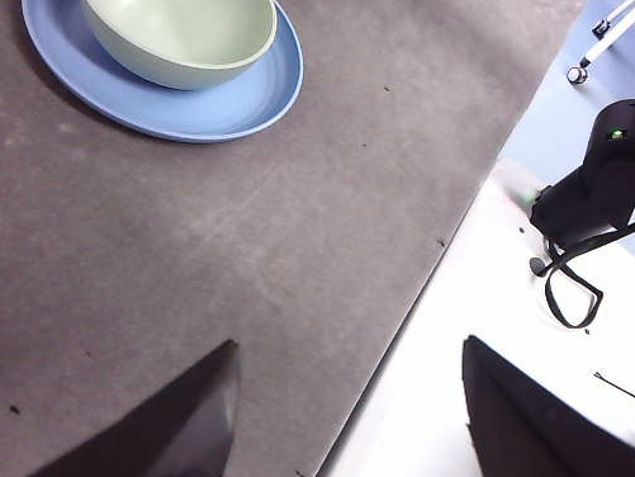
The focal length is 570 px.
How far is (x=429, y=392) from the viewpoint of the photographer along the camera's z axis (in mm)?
413

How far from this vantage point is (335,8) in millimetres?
563

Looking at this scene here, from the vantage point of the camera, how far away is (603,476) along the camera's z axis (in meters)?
0.071

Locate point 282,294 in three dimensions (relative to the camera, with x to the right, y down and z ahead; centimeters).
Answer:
(-2.4, 3.8, 39.7)

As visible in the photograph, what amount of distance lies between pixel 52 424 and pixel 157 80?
22.6cm

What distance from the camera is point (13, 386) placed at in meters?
0.308

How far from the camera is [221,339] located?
1.198ft

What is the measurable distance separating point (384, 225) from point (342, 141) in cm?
8.3

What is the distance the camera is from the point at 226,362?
0.365 ft

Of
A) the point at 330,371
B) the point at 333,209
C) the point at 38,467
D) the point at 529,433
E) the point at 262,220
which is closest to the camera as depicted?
the point at 529,433

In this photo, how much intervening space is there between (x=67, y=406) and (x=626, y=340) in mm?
474

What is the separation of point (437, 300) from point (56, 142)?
0.295m

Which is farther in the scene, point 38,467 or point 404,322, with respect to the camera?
point 404,322

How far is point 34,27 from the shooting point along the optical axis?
1.256 feet

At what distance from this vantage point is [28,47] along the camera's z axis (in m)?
0.399

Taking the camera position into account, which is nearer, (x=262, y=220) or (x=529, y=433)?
(x=529, y=433)

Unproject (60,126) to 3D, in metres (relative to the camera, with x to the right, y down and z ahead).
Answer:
(-0.166, -0.073, 0.382)

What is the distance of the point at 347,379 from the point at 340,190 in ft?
0.498

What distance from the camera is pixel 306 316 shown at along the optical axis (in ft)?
1.306

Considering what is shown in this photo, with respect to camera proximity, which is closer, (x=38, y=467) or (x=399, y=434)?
(x=38, y=467)

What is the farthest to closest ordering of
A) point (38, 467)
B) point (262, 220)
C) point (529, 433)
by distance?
point (262, 220)
point (38, 467)
point (529, 433)

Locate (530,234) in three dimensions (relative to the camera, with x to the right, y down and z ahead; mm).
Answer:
(204, -4, 541)

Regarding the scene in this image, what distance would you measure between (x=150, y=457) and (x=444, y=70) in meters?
0.576
